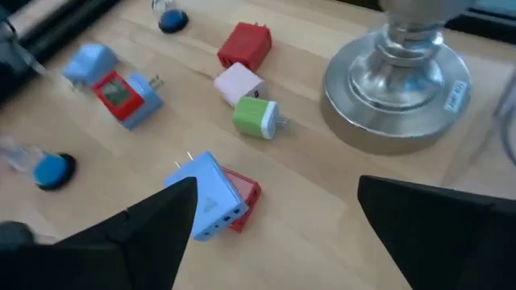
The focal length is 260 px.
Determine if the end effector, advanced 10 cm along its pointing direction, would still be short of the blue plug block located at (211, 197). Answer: no
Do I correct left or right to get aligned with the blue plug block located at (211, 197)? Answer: Left.
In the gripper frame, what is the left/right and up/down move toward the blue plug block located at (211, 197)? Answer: Left: 4.5 cm; down: 5.1 cm.
